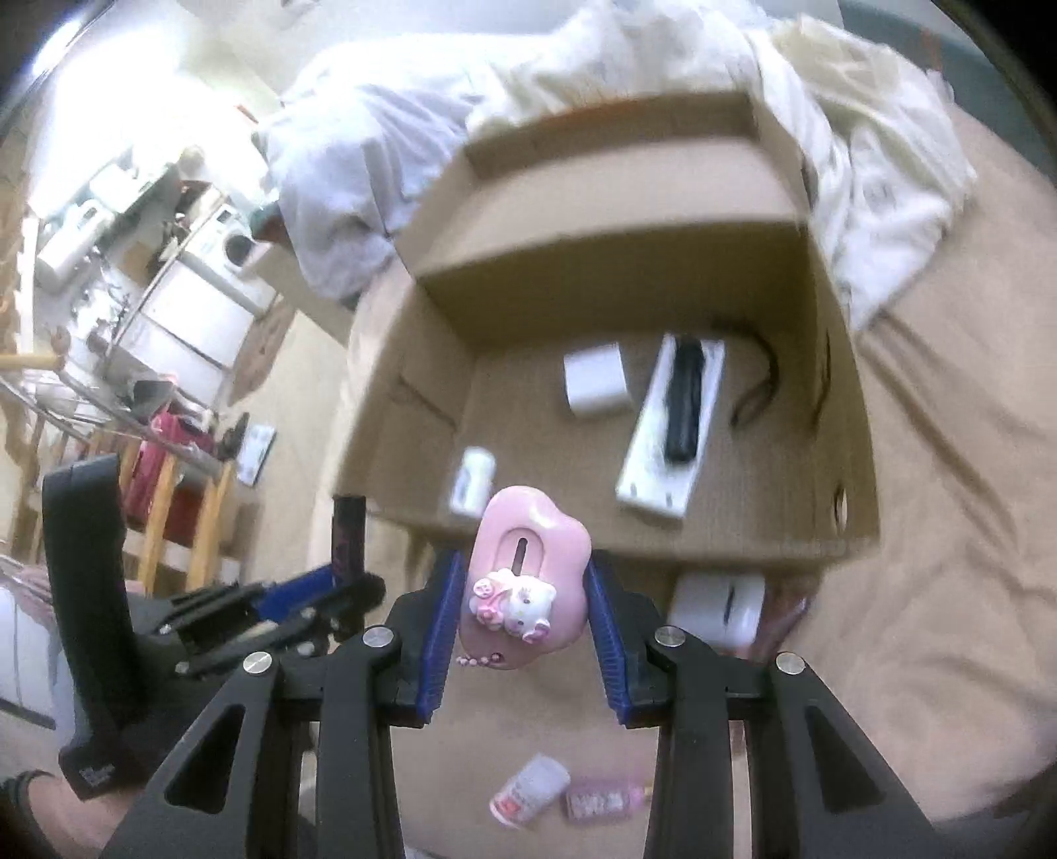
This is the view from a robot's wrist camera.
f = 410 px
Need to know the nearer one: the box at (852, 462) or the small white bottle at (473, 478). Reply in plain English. The box is closest.
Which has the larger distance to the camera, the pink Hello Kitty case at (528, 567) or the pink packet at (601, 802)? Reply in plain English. It would be the pink packet.
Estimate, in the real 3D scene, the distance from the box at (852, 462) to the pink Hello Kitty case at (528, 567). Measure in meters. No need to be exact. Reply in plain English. Around 0.15 meters, point to point.
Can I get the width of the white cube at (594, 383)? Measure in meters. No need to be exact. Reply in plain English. About 0.04 meters, judging by the image.
